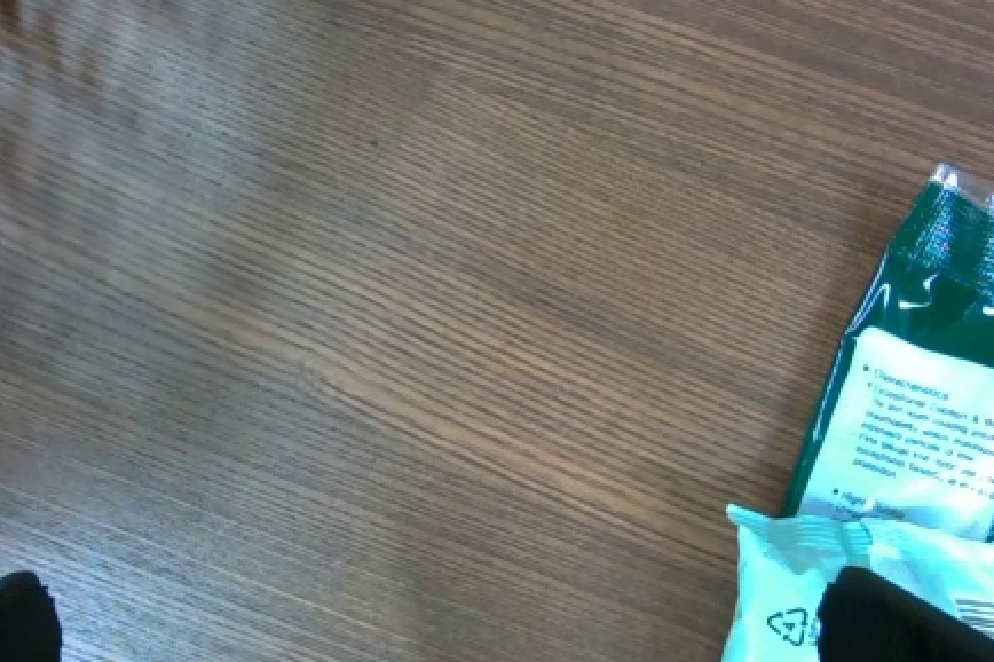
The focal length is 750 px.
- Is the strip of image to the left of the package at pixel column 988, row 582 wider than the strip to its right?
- yes
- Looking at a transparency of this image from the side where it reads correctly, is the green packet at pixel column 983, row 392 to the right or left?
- right
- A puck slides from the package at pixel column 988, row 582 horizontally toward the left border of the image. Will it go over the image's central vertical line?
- yes
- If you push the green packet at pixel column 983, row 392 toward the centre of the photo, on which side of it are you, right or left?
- right
